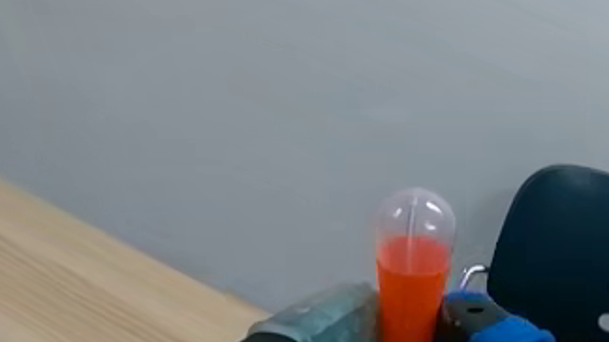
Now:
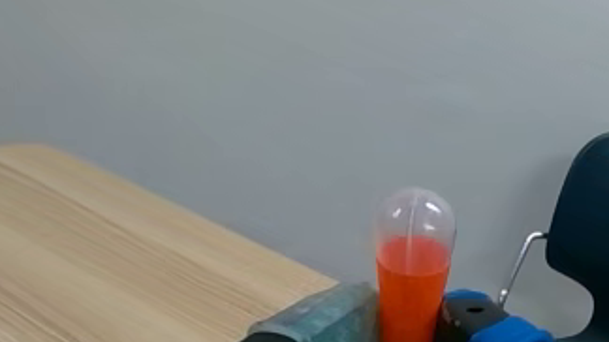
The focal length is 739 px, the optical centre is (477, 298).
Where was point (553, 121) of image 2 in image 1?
[498, 152]
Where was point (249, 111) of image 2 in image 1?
[174, 128]
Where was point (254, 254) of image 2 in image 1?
[150, 271]
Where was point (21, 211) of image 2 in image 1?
out of view
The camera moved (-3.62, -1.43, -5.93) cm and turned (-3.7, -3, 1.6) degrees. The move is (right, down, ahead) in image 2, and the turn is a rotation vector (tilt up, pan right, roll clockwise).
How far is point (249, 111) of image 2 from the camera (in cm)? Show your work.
Same point in image 1: (174, 128)
Lens distortion: small
Corrected for the turn = (174, 128) rotated by (3.7, 3, -1.6) degrees = (208, 89)
Parallax in x = 208 - 249 = -41 px
Pixels from centre = 208 - 477 = -269 px
Depth = (focal length × move right - pixels from centre × move ahead) / parallax = (739 × (-3.62) - (-269) × (-5.93)) / (-41) = (-2675.18 - 1595.17) / (-41) = -4270.35 / (-41) = 104.2 cm
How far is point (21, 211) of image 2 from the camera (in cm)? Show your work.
Same point in image 1: out of view, so can't triangulate
Depth ≈ 67.3 cm
